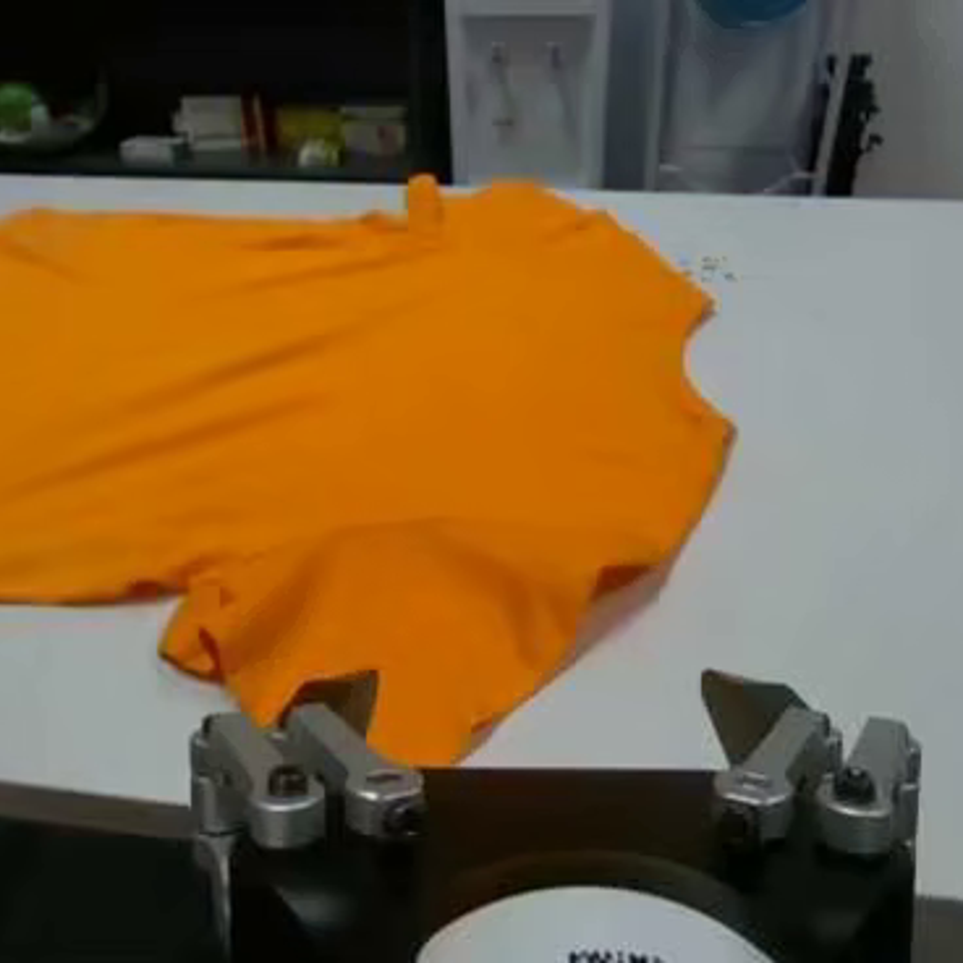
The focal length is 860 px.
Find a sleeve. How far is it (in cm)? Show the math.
Location: (365, 629)
Edge pixels: (176, 616), (567, 655)
Size in pixels = sqrt((567 - 176)^2 + (655 - 616)^2) = 393 px
Actual size: about 15.3 cm
Depth = focal length * actual size / size in pixels = 860 * 15.3 / 393 = 33.5 cm
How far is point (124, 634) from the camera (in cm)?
34.0
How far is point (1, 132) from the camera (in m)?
1.873
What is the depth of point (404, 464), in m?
0.424
